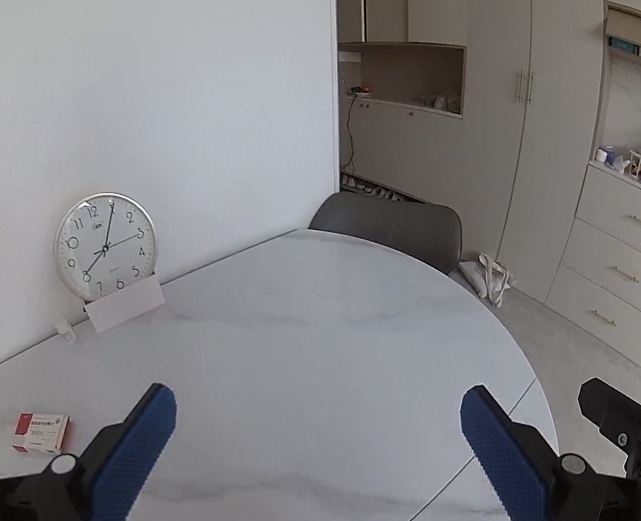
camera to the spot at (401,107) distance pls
Somewhere near 219 cm.
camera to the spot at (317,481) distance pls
Somewhere near 44 cm.
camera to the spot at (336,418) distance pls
Somewhere near 54 cm.
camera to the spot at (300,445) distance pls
Somewhere near 49 cm.
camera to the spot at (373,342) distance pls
Somewhere near 68 cm.
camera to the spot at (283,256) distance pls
Somewhere near 97 cm.
